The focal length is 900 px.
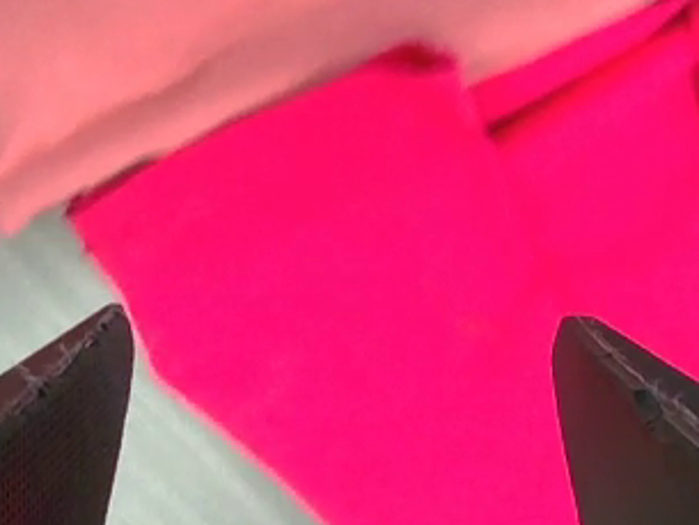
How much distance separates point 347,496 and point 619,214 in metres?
0.130

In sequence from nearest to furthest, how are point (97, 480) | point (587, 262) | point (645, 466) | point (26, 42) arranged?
1. point (645, 466)
2. point (97, 480)
3. point (26, 42)
4. point (587, 262)

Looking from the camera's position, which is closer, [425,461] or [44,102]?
[44,102]

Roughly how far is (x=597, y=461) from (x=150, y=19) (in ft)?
0.476

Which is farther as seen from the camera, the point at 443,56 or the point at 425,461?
the point at 425,461

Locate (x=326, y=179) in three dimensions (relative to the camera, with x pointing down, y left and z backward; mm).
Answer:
(-22, 6, -241)

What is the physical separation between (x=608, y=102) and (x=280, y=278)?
11.2cm

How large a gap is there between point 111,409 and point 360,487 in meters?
0.177

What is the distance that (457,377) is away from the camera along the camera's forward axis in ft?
0.972

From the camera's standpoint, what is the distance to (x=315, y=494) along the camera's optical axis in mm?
300

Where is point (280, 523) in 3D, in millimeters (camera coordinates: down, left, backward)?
(87, 23, -305)

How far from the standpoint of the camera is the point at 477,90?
0.248 m

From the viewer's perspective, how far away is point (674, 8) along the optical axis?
0.844 ft

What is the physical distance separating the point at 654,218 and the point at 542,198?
47mm

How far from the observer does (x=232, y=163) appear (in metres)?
0.228

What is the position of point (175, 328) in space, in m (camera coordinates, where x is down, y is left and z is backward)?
(0.018, 0.048, -0.253)

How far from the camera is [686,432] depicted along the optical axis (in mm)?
94

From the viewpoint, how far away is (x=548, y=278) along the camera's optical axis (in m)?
0.295

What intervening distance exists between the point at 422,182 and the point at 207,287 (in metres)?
0.067

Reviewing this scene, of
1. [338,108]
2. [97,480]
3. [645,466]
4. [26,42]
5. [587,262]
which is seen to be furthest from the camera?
[587,262]

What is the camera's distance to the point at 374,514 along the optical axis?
1.006 ft

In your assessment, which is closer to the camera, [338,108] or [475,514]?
[338,108]

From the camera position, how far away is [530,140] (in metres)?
0.269
